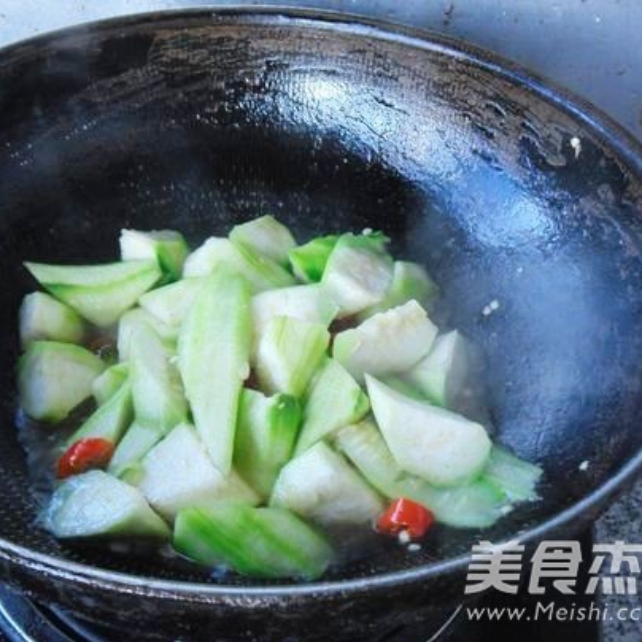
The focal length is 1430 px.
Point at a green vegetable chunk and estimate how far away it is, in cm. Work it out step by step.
Pixel: (216, 361)
Opposite edges: (216, 466), (220, 274)
Span in pixels = sqrt((220 - 216)^2 + (466 - 274)^2) = 192 px
Actual span ≈ 7.1 cm
Depth = focal length * actual span / span in pixels = 1430 * 7.1 / 192 = 52.9 cm
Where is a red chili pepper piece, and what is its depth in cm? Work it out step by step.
Pixel: (85, 456)
Opposite edges: (56, 471), (112, 444)
Span in pixels = sqrt((112 - 56)^2 + (471 - 444)^2) = 62 px
Actual span ≈ 2.2 cm
Depth = focal length * actual span / span in pixels = 1430 * 2.2 / 62 = 50.7 cm
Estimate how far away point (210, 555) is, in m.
0.472
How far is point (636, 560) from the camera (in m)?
0.583
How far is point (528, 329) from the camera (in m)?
0.546
